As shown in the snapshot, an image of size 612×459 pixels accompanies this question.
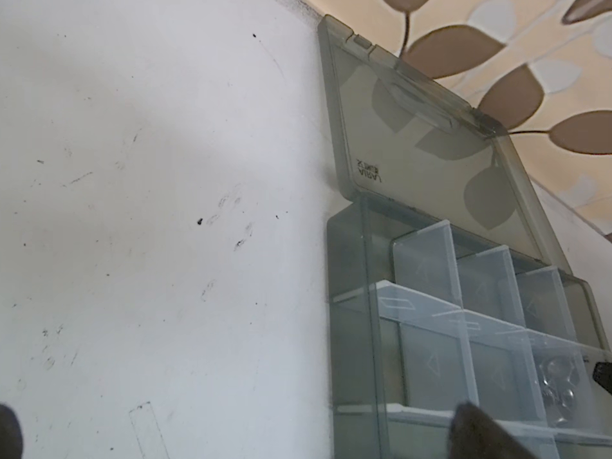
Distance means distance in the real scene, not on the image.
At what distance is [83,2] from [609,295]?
691mm

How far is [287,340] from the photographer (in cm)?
29.3

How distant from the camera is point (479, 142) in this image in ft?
1.797

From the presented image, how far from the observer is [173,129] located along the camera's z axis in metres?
0.285

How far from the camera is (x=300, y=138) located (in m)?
0.363

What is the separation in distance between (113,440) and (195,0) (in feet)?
1.003

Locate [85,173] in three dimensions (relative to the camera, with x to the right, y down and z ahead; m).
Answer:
(-0.132, -0.031, 0.238)

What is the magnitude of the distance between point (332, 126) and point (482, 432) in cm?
30.5

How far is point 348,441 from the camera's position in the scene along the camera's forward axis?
28.0 centimetres

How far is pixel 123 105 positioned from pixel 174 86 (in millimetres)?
45

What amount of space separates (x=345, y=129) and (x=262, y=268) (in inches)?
5.43

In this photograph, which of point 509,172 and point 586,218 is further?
point 586,218

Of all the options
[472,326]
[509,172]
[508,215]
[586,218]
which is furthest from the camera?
[586,218]

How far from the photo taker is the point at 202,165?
292 millimetres

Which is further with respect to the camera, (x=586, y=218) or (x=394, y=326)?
(x=586, y=218)

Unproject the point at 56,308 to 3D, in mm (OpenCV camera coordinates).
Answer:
(-129, 39, 210)

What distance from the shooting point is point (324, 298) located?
0.323m

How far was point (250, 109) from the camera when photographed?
13.27 inches

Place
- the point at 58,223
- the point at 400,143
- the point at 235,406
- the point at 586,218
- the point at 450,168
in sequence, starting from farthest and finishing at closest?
the point at 586,218 > the point at 450,168 > the point at 400,143 > the point at 235,406 > the point at 58,223

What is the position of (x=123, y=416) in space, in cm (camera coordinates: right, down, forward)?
(-9.4, 8.9, 21.8)

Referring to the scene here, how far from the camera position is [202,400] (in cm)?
24.6

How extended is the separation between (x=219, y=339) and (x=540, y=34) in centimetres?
44.6
